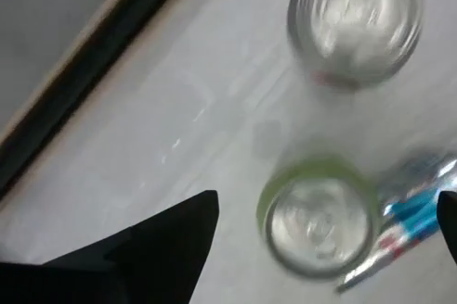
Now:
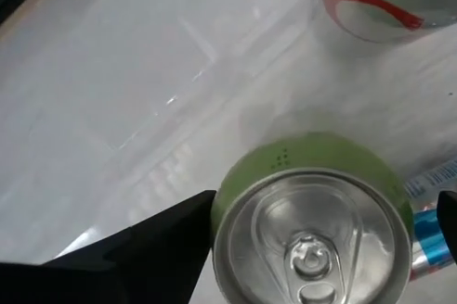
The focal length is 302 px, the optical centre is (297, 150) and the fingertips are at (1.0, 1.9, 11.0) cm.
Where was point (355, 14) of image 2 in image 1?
[322, 78]
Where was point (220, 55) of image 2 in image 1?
[217, 96]
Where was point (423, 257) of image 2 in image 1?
[407, 234]
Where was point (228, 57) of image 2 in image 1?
[224, 97]
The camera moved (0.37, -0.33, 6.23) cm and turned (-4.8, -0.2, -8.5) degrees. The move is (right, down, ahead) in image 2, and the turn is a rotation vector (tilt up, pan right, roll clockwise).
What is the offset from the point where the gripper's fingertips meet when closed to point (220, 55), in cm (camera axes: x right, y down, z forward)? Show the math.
Same point in image 1: (217, 96)
Lens distortion: small
Without the rotation = (217, 96) rotated by (4.8, 0.2, 8.5) degrees = (227, 58)
Disparity in x = 227 - 220 = 7 px, too small to triangulate
Depth ≈ 18.9 cm
Right of the camera = (x - centre x) · depth / focal length = (220 - 297) · 18.9 / 302 = -4.8 cm
Down from the camera = (y - centre y) · depth / focal length = (55 - 150) · 18.9 / 302 = -5.9 cm
Offset = (right, down, depth) - fingertips = (-4.8, -5.9, 18.9) - (1.0, 1.9, 11.0) = (-5.8, -7.8, 7.9) cm
Would closing now pinch that exact spot? no
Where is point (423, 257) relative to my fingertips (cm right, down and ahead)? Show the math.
Same point in image 1: (407, 234)
Lens distortion: small
Without the rotation = (407, 234) rotated by (4.8, 0.2, 8.5) degrees = (394, 222)
Disparity in y = 222 - 257 = -35 px
Pixels from centre = 222 - 150 = 72 px
Depth = (focal length · move down - pixels from centre · move ahead) / disparity = (302 · (-0.33) - 72 · 6.23) / (-35) = (-99.66 - 448.56) / (-35) = -548.22 / (-35) = 15.7 cm
Right of the camera = (x - centre x) · depth / focal length = (423 - 297) · 15.7 / 302 = 6.6 cm
Down from the camera = (y - centre y) · depth / focal length = (257 - 150) · 15.7 / 302 = 5.6 cm
Offset = (right, down, depth) - fingertips = (6.6, 5.6, 15.7) - (1.0, 1.9, 11.0) = (5.6, 3.7, 4.7) cm
Would closing now pinch that exact spot? no
